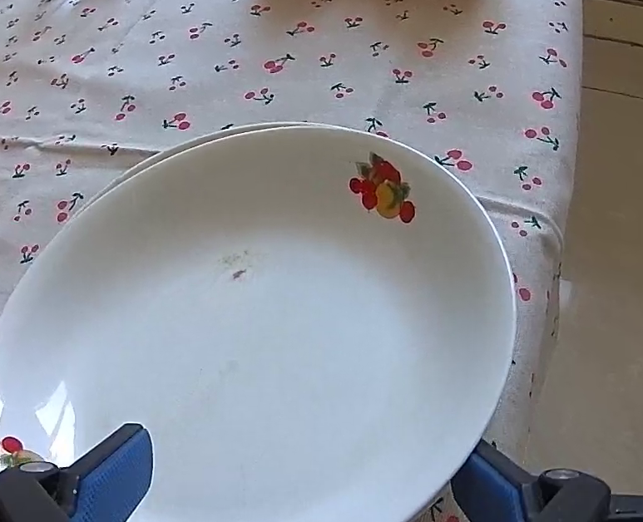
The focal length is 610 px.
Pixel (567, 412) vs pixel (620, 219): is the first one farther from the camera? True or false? False
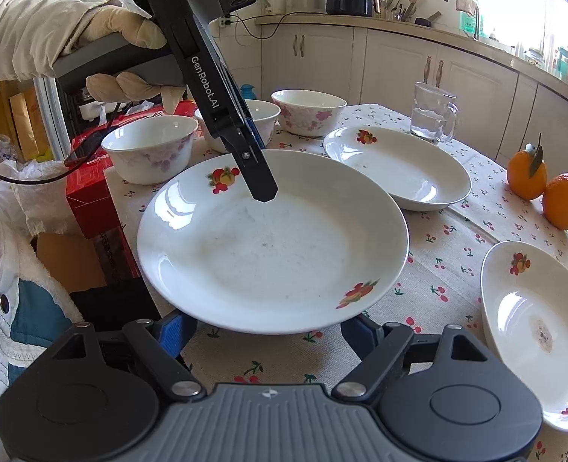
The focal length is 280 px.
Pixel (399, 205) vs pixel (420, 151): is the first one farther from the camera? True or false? False
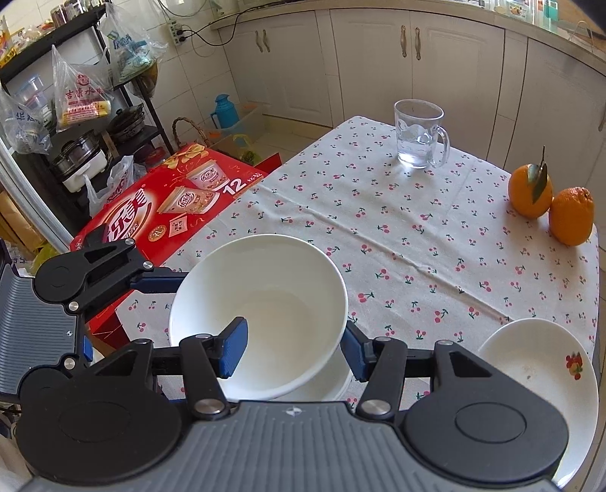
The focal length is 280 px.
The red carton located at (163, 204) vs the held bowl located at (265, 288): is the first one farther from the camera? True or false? True
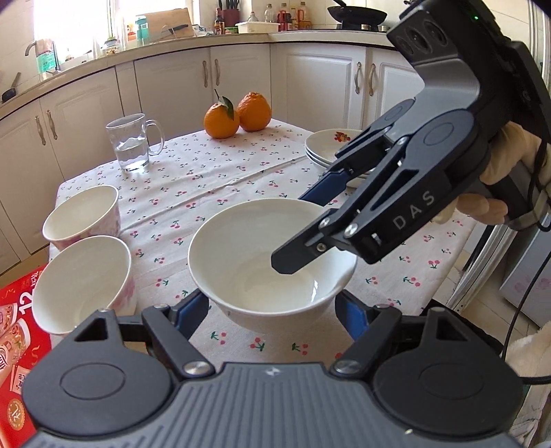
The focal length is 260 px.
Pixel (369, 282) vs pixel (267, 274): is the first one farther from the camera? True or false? True
